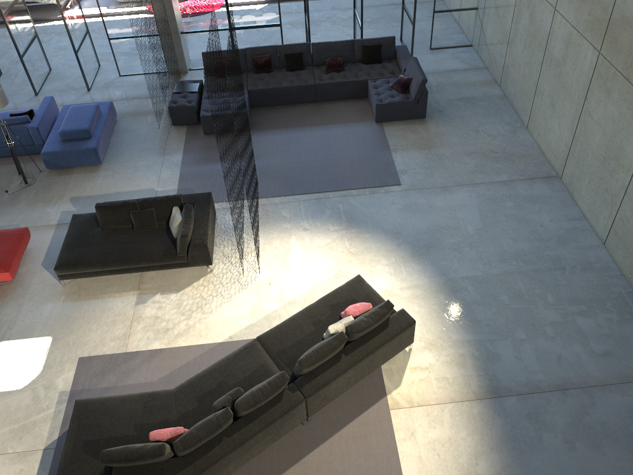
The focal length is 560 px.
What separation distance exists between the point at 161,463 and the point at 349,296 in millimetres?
2720

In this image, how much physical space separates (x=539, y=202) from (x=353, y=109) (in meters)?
3.83

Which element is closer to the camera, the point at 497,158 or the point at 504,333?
the point at 504,333

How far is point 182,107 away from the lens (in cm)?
1005

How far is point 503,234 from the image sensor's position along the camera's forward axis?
8150 mm

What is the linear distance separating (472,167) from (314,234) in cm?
297

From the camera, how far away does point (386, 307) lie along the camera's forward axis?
6.47 metres

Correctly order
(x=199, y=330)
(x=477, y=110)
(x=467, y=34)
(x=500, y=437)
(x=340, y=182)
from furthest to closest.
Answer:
1. (x=467, y=34)
2. (x=477, y=110)
3. (x=340, y=182)
4. (x=199, y=330)
5. (x=500, y=437)

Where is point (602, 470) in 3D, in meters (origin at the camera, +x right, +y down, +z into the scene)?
(2.86, 2.30, 5.96)

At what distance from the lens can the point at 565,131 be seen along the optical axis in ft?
27.8

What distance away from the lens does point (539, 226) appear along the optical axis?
8.22 metres

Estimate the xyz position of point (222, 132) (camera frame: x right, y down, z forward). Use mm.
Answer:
(-1143, -1273, 6691)

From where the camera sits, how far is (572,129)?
325 inches

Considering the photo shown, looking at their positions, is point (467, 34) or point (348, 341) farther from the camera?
point (467, 34)

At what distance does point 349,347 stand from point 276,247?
2287 millimetres

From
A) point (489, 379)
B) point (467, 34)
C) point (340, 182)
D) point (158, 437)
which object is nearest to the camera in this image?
point (158, 437)

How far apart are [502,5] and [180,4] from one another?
6310mm

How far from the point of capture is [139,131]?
10.3 metres

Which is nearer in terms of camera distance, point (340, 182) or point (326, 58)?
point (340, 182)

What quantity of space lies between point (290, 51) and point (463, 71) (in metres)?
3.65

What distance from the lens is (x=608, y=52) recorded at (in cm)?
701

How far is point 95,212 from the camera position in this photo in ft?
27.2

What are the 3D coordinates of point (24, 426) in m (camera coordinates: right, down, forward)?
(-3.23, 2.07, 6.55)
